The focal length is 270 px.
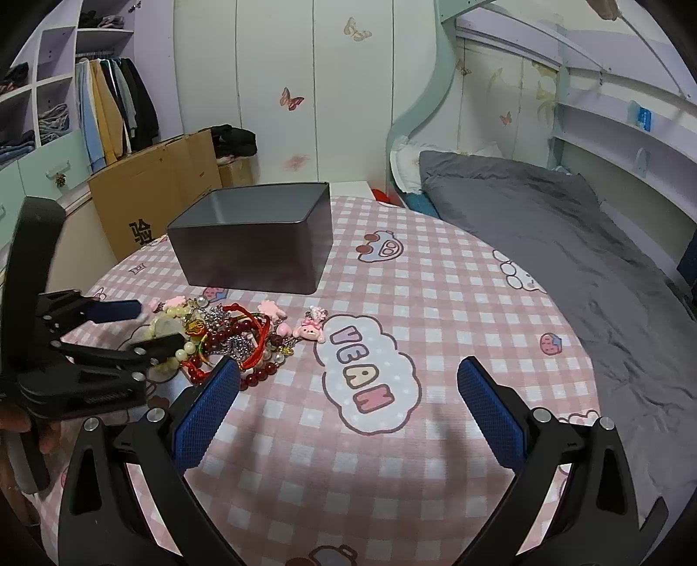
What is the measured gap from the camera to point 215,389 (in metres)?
0.09

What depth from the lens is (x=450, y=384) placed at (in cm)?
15.4

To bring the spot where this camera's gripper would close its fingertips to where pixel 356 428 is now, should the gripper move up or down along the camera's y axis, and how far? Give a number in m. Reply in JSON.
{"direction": "down", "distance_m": 0.045}

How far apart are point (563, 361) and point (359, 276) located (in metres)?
0.19

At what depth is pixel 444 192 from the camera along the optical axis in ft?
3.08

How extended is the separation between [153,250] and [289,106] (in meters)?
1.18

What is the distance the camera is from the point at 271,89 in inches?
41.44

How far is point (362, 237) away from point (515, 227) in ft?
2.26

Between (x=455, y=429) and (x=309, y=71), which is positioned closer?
(x=455, y=429)

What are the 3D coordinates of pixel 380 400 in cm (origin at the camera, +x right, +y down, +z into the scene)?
(2.0, 6.9, 15.0)

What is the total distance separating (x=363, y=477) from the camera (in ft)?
0.37

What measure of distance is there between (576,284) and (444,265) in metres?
0.56

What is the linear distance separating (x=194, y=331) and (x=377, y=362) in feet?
0.43

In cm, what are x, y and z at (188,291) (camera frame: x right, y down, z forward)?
(-15.8, 0.8, 23.6)

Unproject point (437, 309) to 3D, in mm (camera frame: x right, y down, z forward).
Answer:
(72, 20, 208)

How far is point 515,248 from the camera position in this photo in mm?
648

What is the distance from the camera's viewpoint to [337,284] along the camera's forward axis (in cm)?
23.6

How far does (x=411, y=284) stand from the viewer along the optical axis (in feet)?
0.76

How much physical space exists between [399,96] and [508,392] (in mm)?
1454

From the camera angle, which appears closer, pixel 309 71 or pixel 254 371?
pixel 254 371

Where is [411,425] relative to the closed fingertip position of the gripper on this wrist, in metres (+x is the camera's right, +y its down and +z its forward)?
(0.035, 0.044, 0.006)

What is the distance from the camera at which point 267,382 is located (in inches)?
6.35

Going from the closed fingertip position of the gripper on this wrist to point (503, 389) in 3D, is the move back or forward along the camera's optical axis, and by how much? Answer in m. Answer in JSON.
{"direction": "back", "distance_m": 0.051}

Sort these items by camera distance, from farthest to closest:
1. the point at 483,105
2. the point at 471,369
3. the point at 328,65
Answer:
the point at 483,105 > the point at 328,65 > the point at 471,369

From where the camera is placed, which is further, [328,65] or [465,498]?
[328,65]

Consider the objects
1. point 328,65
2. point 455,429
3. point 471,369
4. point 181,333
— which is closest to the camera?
point 471,369

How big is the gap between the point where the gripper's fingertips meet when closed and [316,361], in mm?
52
